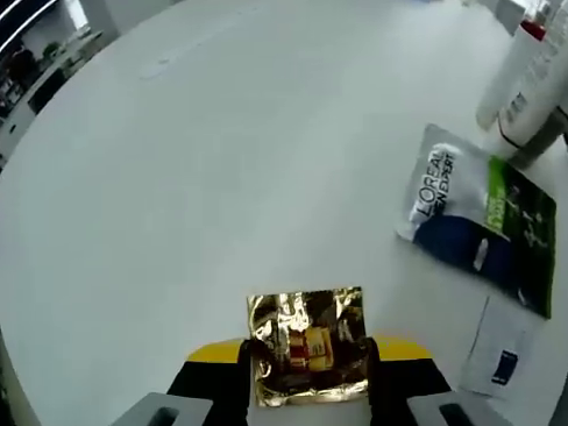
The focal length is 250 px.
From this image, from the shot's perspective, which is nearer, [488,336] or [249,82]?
[488,336]

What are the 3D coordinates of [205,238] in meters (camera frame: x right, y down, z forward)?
(-0.050, 0.015, 0.151)

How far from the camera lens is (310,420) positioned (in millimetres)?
96

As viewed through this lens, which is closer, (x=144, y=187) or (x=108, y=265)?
(x=108, y=265)

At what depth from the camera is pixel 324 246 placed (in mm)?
140

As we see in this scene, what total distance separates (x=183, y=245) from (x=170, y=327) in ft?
0.176

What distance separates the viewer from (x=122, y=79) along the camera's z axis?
0.299 metres

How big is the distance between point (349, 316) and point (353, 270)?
27mm

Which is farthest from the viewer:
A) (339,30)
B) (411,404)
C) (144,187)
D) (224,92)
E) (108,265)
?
(339,30)

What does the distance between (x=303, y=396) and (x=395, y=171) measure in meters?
0.153

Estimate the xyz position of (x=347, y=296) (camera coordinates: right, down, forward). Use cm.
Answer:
(3.3, 4.4, 12.2)

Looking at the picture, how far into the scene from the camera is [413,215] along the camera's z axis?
14.1cm

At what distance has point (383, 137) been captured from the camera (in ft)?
0.568

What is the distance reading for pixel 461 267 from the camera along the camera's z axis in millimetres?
121

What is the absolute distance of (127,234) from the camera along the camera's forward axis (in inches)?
6.33

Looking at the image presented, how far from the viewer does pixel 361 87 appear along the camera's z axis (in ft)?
0.671

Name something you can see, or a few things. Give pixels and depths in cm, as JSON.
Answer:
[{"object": "crinkled gold foil sachet", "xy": [307, 347], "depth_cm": 11.0}, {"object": "white-blue-green pouch", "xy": [476, 225], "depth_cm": 13.1}]

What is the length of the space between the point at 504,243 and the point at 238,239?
0.184m
